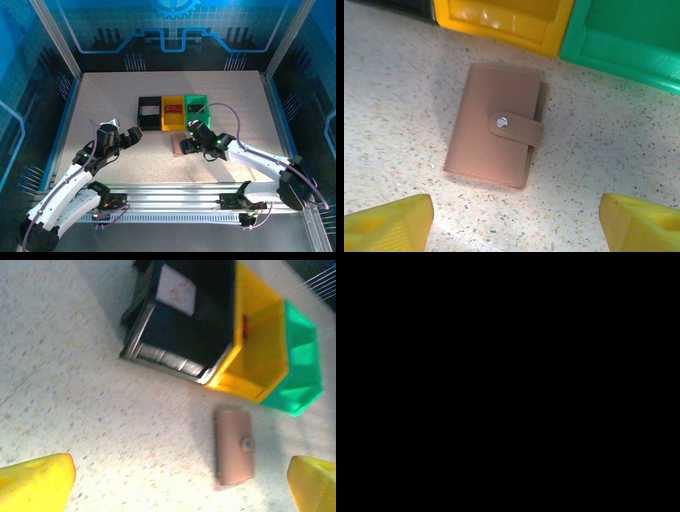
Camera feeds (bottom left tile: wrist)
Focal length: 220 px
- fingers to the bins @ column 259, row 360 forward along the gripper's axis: 27.9 cm
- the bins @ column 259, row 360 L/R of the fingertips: right
